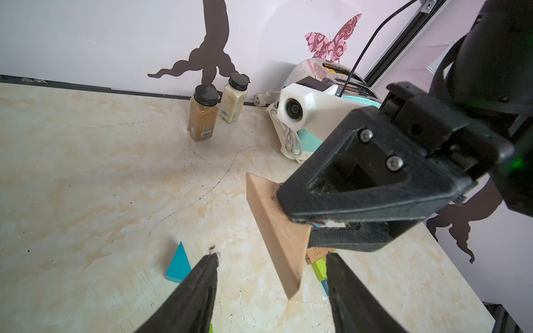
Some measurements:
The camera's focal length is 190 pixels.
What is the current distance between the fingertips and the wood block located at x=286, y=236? 2.4 centimetres
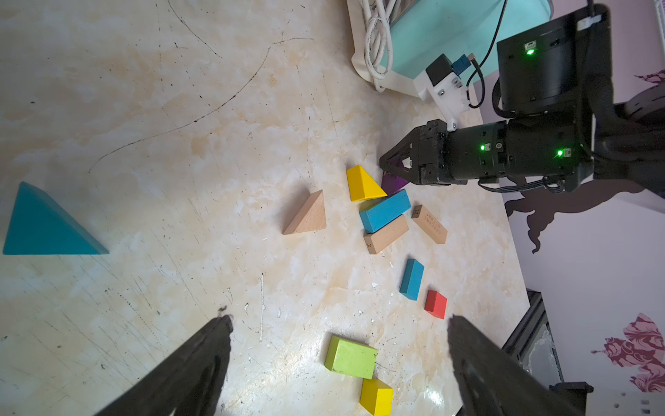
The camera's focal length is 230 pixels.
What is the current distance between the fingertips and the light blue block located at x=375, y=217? 22.6 centimetres
